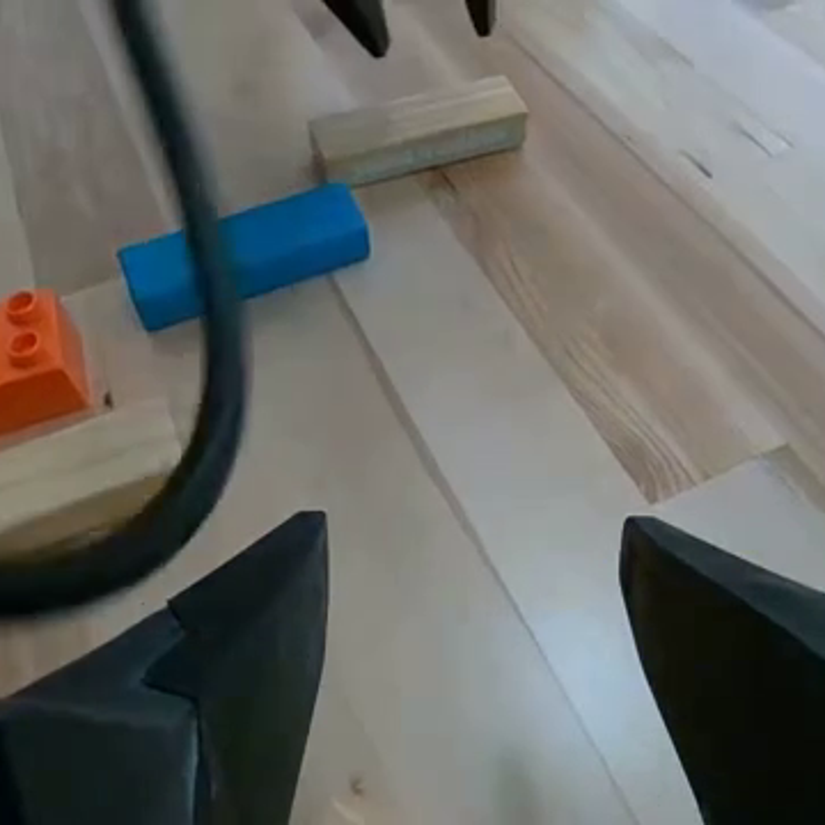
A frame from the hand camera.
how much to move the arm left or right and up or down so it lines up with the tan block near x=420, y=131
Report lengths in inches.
0.3 inches left and 2.3 inches up, roughly.

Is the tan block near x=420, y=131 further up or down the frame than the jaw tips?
The tan block near x=420, y=131 is further up in the frame.

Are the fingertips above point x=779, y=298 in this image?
No.

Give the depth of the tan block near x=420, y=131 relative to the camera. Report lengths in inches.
10.1 inches.

